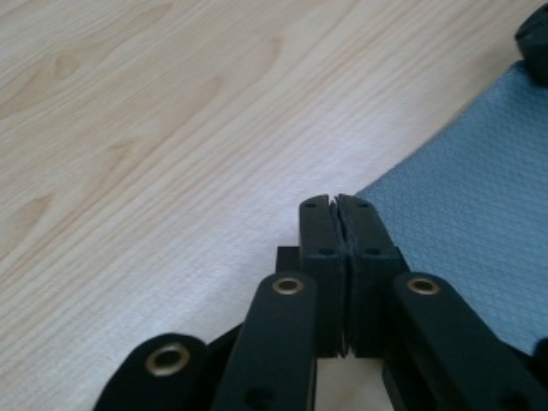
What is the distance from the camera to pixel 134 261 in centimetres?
13.0

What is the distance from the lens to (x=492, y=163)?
11.2 centimetres

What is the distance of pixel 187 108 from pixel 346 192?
0.248ft

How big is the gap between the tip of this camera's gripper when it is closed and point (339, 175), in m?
0.030

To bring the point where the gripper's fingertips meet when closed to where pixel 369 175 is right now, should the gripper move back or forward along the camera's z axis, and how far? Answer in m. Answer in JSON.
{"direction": "forward", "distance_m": 0.021}

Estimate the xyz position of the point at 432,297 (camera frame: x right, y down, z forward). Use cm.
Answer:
(2.9, 1.7, 6.7)

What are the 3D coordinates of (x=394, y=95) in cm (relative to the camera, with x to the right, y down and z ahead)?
(4.9, -4.5, 14.8)

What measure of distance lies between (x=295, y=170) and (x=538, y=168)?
0.079 metres

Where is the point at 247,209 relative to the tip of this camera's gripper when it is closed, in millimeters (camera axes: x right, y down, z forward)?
(-26, -5, 22)

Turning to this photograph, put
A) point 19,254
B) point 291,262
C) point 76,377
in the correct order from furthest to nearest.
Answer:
1. point 19,254
2. point 76,377
3. point 291,262

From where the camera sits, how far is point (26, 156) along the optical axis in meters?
0.155

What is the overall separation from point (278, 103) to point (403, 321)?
10.9 cm

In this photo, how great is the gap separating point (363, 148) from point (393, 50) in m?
0.053

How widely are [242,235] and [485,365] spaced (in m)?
0.089

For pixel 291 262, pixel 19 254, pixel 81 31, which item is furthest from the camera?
pixel 81 31

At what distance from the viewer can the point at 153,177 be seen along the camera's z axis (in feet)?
0.471

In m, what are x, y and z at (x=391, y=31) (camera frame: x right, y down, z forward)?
(0.053, -0.078, 0.163)

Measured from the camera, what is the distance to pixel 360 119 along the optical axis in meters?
0.145

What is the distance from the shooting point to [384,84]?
5.94 inches

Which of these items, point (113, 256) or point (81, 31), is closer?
point (113, 256)

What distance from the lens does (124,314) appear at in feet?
0.401

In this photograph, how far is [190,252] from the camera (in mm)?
129

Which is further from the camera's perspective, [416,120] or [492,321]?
[416,120]

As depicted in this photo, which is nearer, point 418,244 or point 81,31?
point 418,244

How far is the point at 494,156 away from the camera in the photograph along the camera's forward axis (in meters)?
0.113

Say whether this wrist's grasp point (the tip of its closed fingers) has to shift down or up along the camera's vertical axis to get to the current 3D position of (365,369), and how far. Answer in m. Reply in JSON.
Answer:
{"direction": "down", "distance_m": 0.042}

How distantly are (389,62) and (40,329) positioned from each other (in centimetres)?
16.4
